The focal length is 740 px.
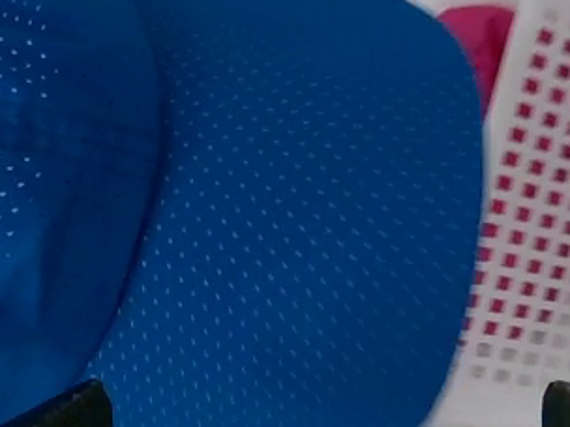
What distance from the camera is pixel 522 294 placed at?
316mm

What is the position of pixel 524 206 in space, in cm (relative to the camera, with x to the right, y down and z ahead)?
(10.3, -0.3, 31.3)

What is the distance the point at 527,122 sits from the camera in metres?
0.30

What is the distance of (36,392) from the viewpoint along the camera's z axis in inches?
6.72

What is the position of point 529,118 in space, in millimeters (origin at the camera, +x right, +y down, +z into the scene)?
(100, -39, 302)

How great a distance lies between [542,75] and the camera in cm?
30.2

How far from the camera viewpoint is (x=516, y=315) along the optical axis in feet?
1.04

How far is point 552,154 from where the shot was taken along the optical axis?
311mm

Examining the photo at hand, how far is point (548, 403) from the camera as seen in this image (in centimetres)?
14.4

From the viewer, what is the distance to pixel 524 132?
302 millimetres

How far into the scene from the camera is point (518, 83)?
296mm
